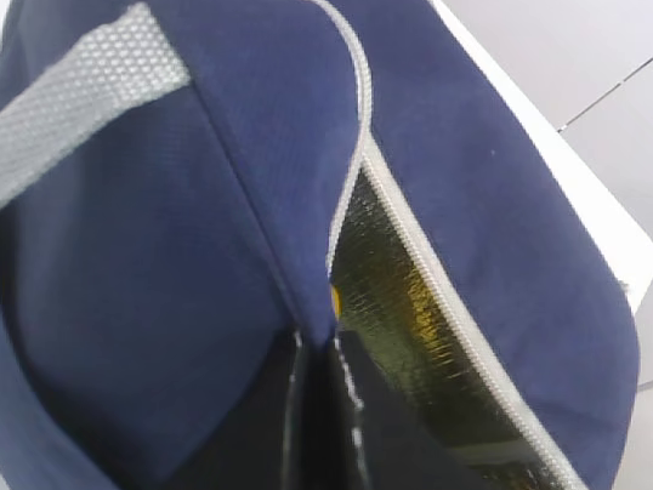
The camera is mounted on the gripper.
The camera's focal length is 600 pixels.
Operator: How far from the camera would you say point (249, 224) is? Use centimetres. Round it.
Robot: 10 centimetres
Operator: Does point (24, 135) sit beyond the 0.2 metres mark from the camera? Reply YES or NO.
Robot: NO
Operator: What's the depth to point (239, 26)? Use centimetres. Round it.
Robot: 10 centimetres
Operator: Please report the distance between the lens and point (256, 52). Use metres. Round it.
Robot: 0.10 metres
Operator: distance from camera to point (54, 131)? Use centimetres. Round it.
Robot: 10 centimetres
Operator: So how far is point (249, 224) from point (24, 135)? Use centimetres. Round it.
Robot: 4 centimetres
